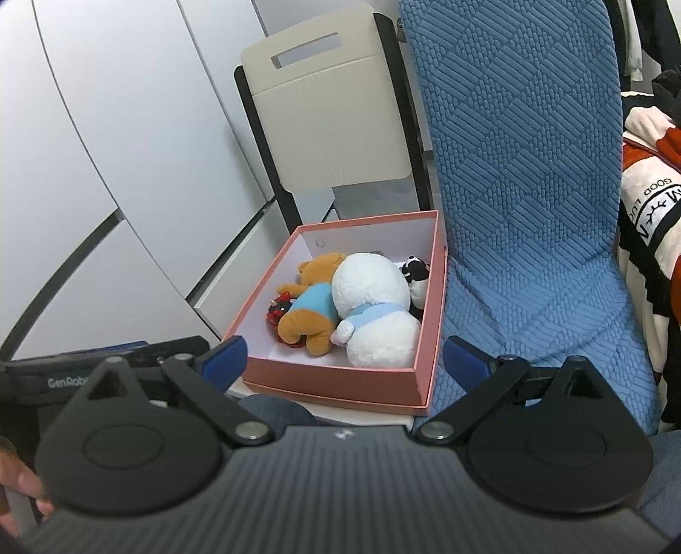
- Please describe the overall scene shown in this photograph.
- The photograph shows an indoor space with white cabinets on the left, a pale folding chair and a blue quilted seat. An open box containing several plush toys is placed near the centre, while garments are piled on the right. A dark gripper with blue-tipped jaws occupies the foreground, and part of a person's hand is visible at the left edge.
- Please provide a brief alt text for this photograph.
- An open box of plush toys rests beside a blue quilted seat, with a black gripper in the foreground.
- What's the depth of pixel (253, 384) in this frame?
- About 465 mm.
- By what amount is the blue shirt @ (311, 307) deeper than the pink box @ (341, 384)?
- About 112 mm.
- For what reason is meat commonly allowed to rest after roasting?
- Resting allows the juices to redistribute, so that less liquid is lost when the meat is carved.
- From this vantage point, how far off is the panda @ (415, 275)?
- About 478 mm.
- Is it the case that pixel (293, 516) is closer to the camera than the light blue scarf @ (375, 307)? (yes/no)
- Yes.
